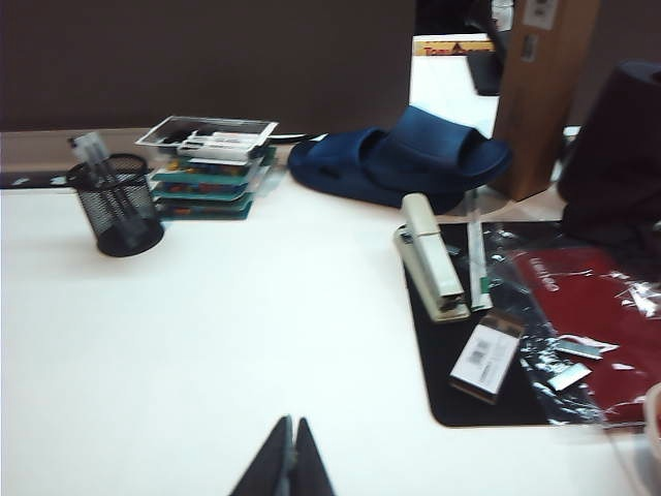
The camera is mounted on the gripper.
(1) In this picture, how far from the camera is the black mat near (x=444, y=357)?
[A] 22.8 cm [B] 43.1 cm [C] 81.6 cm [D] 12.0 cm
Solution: B
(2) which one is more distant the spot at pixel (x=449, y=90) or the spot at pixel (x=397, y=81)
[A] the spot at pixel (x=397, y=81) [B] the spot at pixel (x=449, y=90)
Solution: B
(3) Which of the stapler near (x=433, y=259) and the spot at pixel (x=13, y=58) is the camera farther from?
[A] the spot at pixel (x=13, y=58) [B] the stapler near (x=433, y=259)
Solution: A
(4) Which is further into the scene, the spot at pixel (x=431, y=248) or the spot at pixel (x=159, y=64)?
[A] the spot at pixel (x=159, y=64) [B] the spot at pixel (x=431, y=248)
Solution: A
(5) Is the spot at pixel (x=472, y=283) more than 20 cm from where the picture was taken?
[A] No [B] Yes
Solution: B
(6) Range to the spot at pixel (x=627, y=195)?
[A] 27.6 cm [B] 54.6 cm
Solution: B
